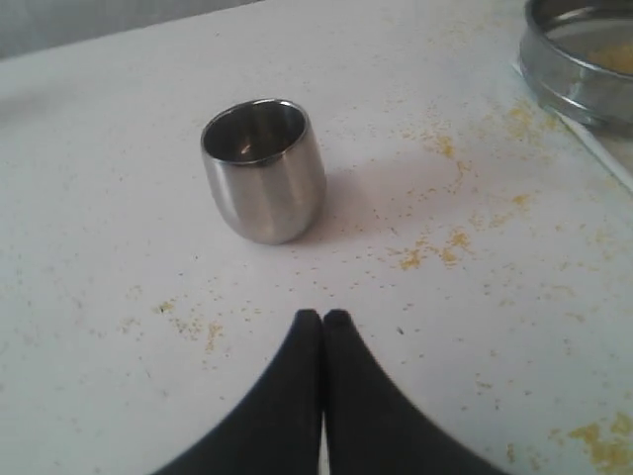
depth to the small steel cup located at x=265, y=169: 274 mm
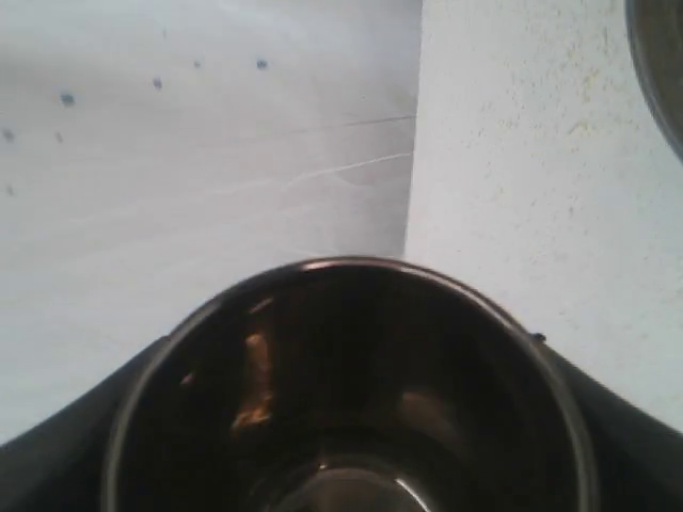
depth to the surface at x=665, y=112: 225 mm
